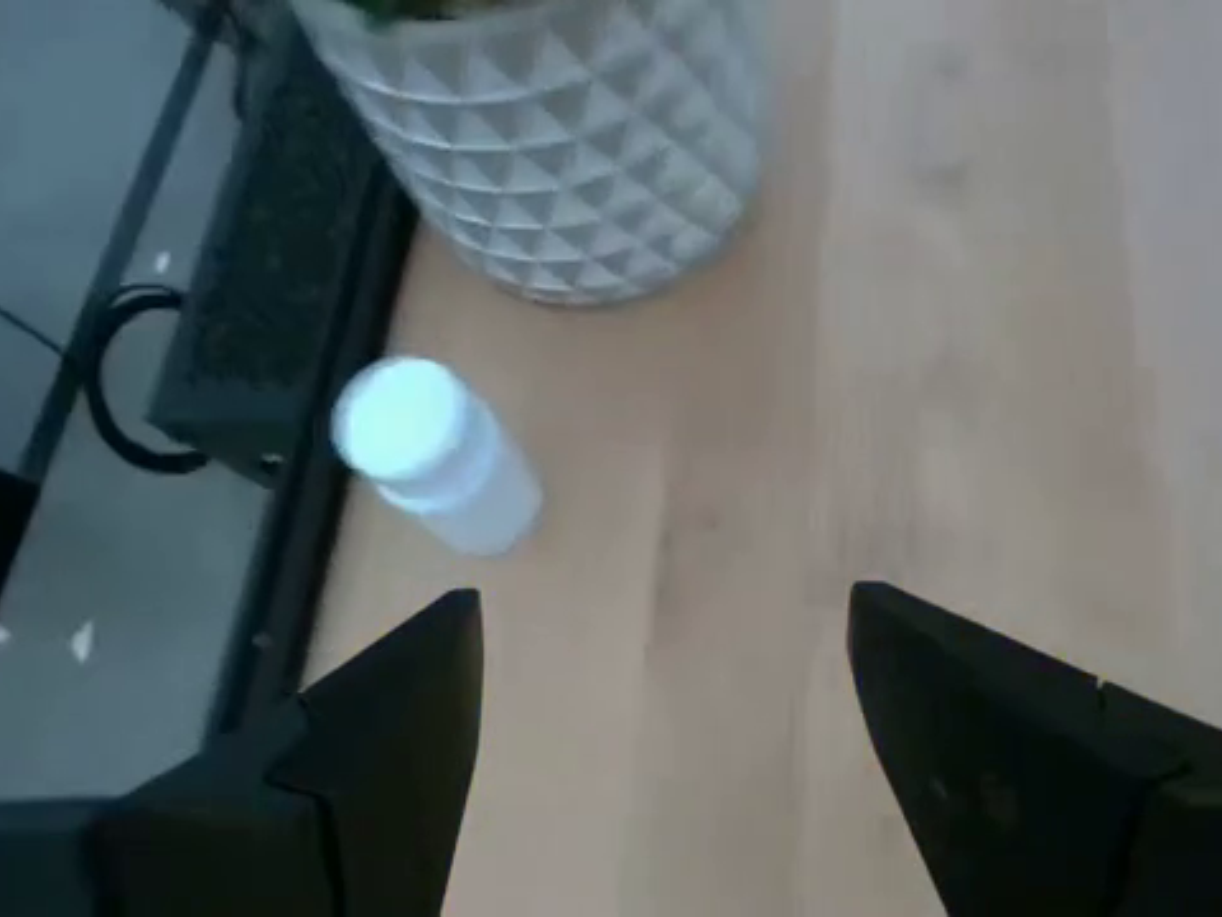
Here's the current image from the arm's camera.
<question>Give your best guess for how wide the white pill bottle at [421, 436] is. A rough figure will do. Write numbers in words.</question>
<answer>Four centimetres</answer>
<question>What's the range from the camera to the plant pot at [558, 113]? A rough figure will do. Write numbers in words.</question>
<answer>Twenty-one centimetres</answer>
